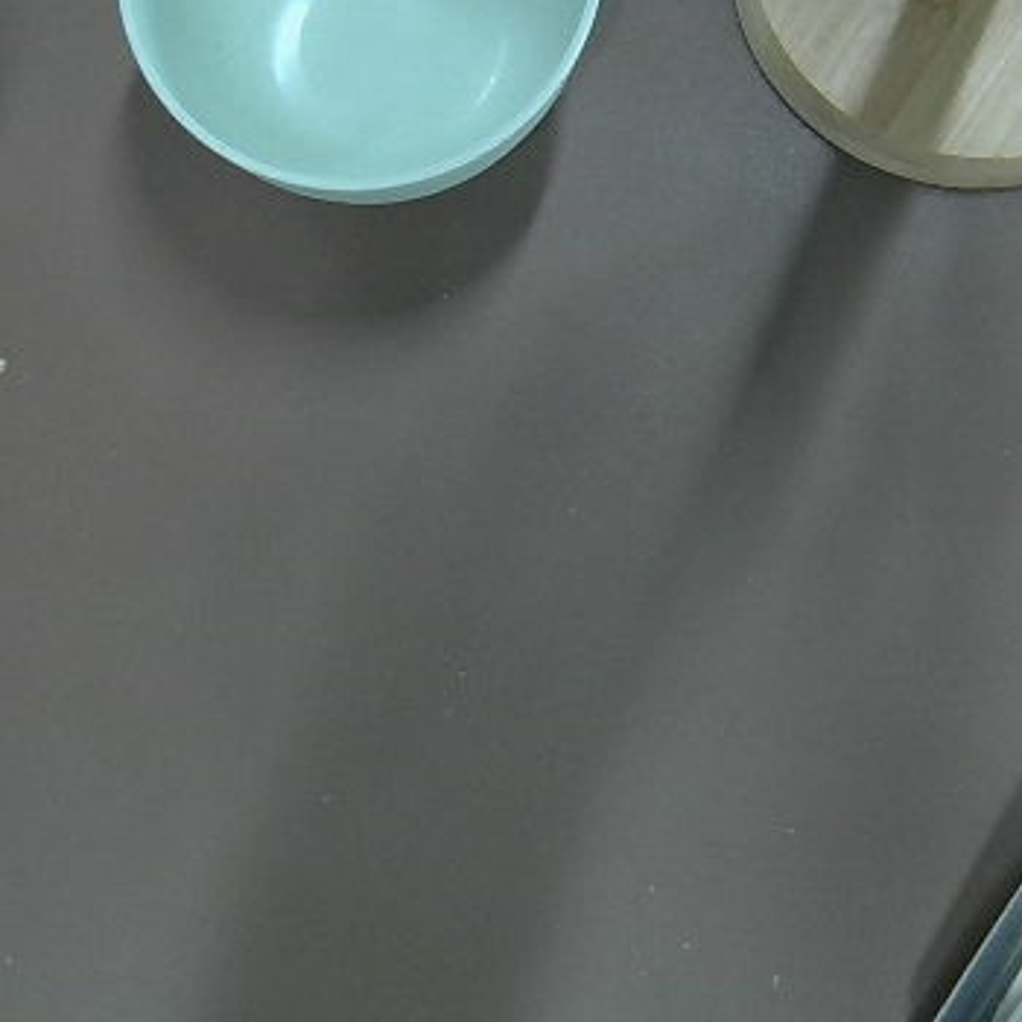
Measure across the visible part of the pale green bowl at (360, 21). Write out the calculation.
Physical span ≈ 12.7 cm
Edge pixels: (127, 27), (588, 27)
Span in the image = 588 - 127 = 461 px
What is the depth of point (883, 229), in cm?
41.0
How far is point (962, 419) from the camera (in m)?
0.40
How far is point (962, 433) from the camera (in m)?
0.40
